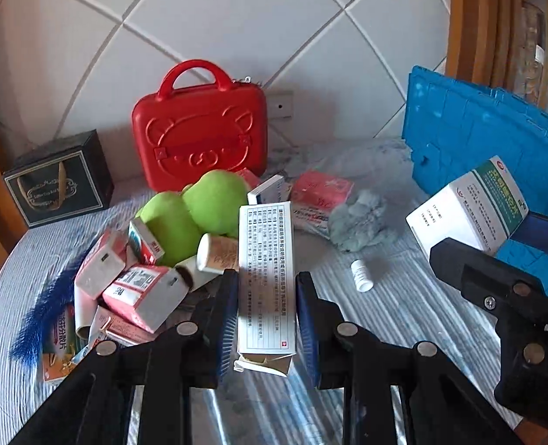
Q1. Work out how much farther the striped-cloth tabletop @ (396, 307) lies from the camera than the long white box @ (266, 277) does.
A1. The striped-cloth tabletop @ (396, 307) sits 26.5 centimetres further back.

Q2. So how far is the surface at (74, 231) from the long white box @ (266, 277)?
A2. I get 61.6 centimetres.

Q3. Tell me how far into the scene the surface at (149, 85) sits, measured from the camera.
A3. Close to 56.0 centimetres.

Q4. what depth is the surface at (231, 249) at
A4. 35.1 centimetres or so.

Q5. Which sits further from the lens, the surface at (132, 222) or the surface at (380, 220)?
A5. The surface at (380, 220) sits farther back.

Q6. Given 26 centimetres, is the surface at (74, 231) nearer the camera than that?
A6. No.

